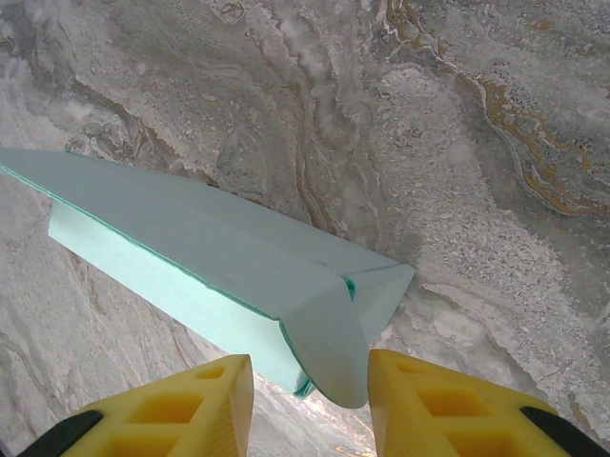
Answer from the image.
(1) I want to know how far the spot at pixel <274, 359> is from the camera.
Solution: 0.120 metres
(2) Farther one, the spot at pixel <233, 427> or the spot at pixel <26, 130>?
Solution: the spot at pixel <26, 130>
(3) Which is closer: the spot at pixel <160, 25>, the spot at pixel <147, 419>?
Solution: the spot at pixel <147, 419>
